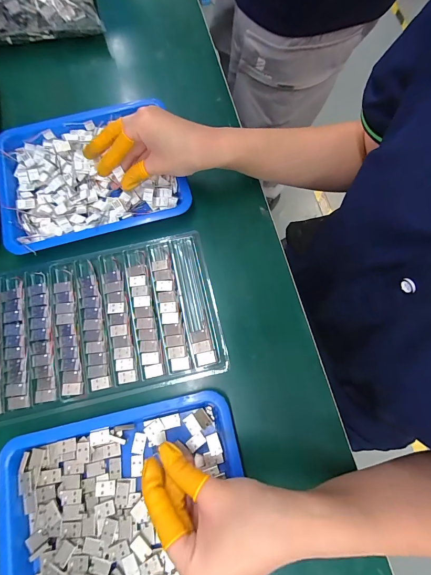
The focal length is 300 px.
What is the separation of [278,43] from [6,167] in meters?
0.430

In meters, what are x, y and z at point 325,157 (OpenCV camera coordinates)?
(0.126, -0.149, 0.339)

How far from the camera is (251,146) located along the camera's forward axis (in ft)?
1.016

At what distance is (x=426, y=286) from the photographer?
0.618ft

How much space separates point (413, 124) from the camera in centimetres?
21.4

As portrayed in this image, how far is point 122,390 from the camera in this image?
31.4cm

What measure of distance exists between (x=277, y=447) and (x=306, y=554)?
113 mm

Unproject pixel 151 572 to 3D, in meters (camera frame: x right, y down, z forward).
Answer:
(-0.056, 0.248, 0.270)

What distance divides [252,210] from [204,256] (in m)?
0.087

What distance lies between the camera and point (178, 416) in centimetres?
30.6

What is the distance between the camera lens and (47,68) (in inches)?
17.70

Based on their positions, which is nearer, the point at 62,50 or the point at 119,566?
the point at 119,566

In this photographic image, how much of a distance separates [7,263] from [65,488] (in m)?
0.247

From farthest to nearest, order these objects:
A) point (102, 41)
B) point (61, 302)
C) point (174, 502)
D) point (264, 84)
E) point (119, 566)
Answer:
point (264, 84)
point (102, 41)
point (61, 302)
point (119, 566)
point (174, 502)

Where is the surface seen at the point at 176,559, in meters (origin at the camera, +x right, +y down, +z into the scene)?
(-0.025, 0.174, 0.198)

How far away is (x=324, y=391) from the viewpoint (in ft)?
1.049

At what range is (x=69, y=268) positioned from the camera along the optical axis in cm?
34.4

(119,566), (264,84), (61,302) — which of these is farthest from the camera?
(264,84)

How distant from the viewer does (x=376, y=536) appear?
0.227m

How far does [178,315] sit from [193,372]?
6.2 centimetres

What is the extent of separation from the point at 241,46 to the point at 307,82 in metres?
0.130

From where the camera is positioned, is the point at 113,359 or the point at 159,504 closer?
the point at 159,504
